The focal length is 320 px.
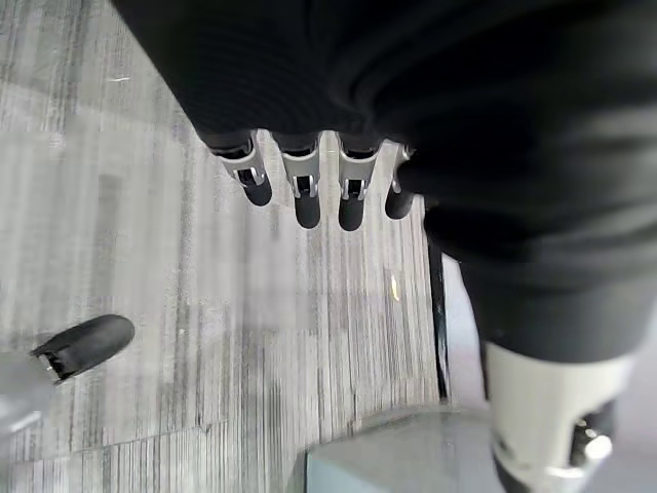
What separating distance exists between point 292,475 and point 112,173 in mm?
676

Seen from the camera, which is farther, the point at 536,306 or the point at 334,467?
the point at 334,467

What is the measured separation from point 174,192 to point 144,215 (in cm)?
7.0

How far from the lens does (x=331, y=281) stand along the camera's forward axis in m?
0.810

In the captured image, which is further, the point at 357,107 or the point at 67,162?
the point at 67,162

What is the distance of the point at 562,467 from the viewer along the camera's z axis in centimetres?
8.1

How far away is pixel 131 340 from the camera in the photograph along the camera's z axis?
54.1 centimetres

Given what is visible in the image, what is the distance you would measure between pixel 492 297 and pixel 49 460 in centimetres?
65.3

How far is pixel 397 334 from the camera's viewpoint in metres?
0.931

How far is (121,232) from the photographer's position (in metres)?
0.553

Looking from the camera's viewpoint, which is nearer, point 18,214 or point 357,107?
point 357,107

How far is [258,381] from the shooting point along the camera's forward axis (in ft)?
2.162

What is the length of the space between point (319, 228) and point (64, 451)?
61.8 centimetres

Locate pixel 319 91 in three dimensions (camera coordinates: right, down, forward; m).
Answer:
(-0.004, -0.039, 0.071)

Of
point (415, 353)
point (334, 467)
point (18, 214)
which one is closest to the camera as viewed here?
point (18, 214)

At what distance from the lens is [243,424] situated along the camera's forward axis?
629 mm

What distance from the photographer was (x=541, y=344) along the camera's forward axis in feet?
0.221

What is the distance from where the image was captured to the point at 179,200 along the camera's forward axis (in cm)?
61.6

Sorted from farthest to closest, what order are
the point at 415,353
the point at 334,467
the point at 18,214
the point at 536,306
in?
the point at 415,353 > the point at 334,467 > the point at 18,214 > the point at 536,306

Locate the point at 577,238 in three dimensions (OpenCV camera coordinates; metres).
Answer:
(0.041, -0.005, 0.054)

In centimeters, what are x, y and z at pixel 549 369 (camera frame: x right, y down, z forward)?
(4.6, 2.2, 7.0)

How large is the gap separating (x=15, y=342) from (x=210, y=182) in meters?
0.401

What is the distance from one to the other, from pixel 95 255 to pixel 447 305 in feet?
3.040
